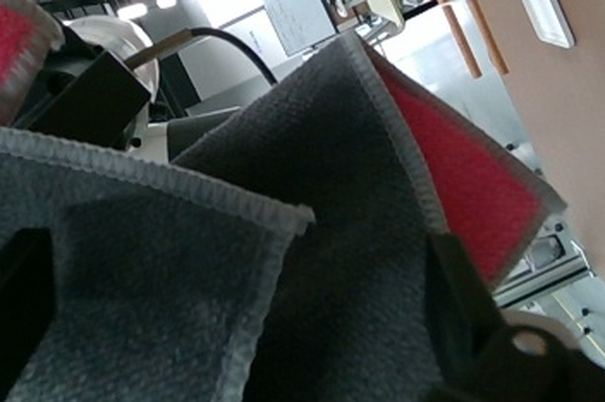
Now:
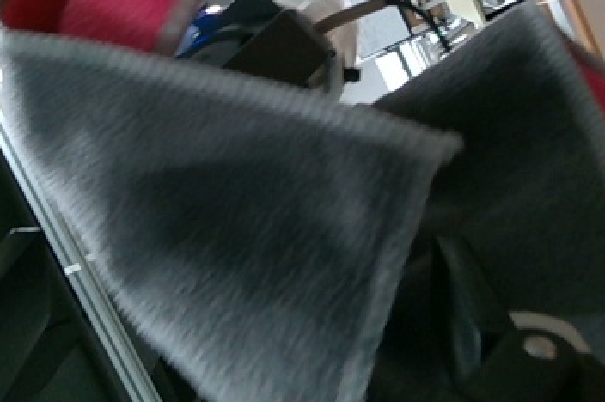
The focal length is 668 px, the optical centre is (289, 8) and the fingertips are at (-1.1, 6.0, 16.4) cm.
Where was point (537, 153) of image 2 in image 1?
[362, 189]
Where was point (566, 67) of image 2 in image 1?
[384, 100]
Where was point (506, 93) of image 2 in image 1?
[331, 129]
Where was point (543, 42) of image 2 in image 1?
[363, 76]
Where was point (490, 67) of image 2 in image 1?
[315, 103]
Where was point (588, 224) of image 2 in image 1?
[408, 257]
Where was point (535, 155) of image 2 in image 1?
[360, 190]
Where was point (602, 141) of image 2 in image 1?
[417, 170]
